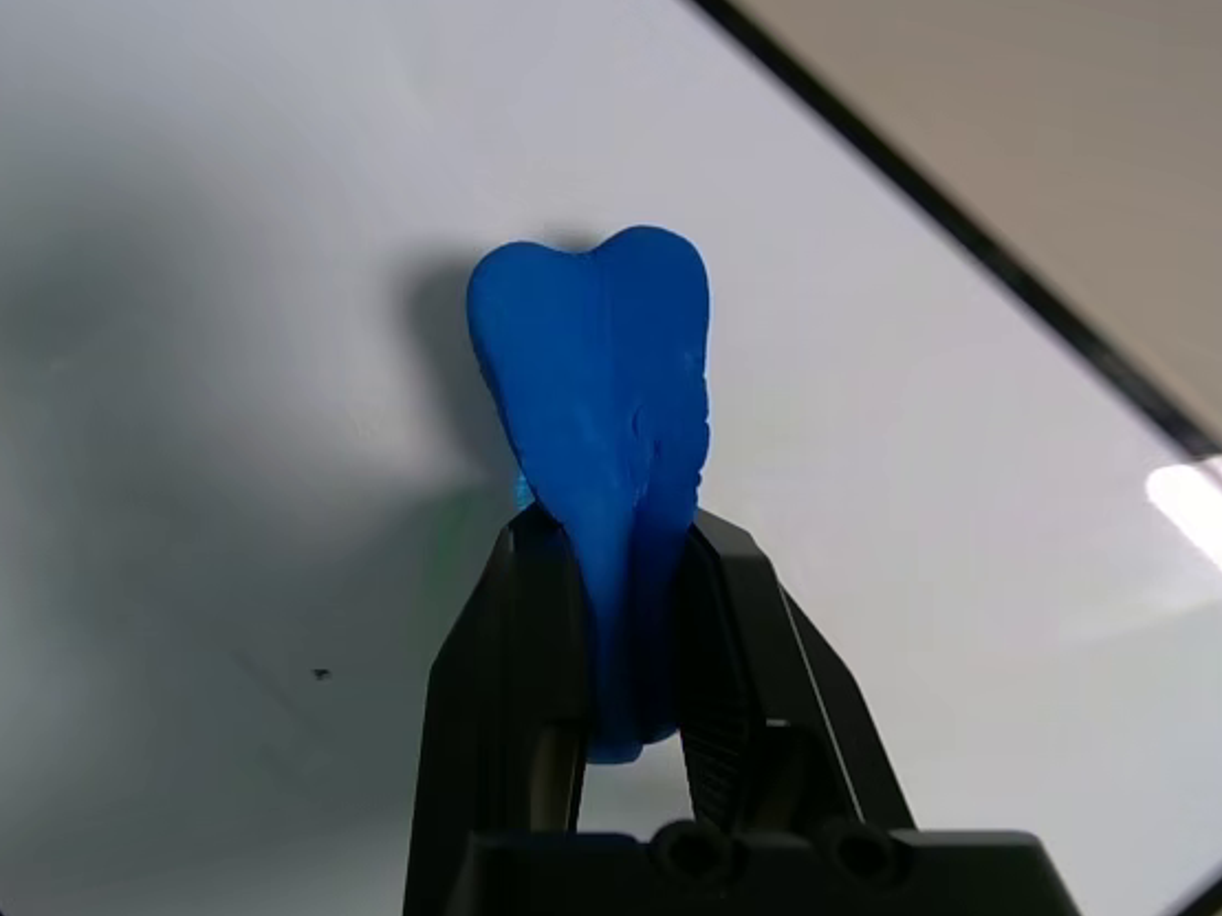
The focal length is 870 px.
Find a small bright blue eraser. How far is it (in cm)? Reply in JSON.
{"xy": [595, 421], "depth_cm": 11.6}
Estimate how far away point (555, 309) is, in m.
0.12
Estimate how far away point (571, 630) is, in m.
0.09
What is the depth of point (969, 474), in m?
0.17
